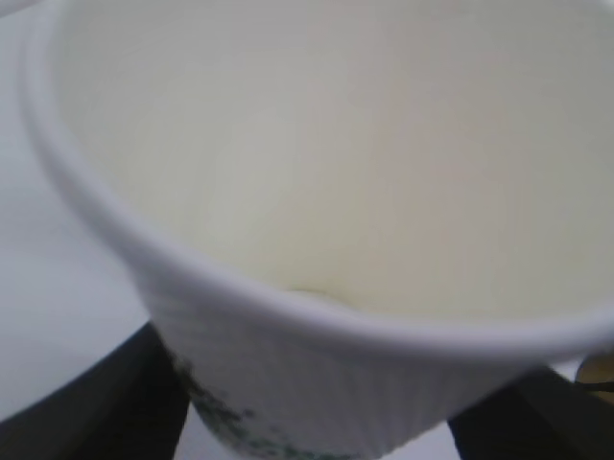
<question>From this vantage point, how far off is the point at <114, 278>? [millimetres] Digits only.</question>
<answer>252</answer>
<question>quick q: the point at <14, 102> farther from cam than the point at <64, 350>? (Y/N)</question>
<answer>Y.</answer>
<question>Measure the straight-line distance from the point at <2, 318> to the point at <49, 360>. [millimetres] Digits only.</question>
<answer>37</answer>
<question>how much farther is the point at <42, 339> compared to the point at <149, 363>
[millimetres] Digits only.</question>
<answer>135</answer>
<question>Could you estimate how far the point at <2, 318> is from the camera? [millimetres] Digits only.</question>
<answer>226</answer>
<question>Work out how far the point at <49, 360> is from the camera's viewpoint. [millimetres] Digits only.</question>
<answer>212</answer>
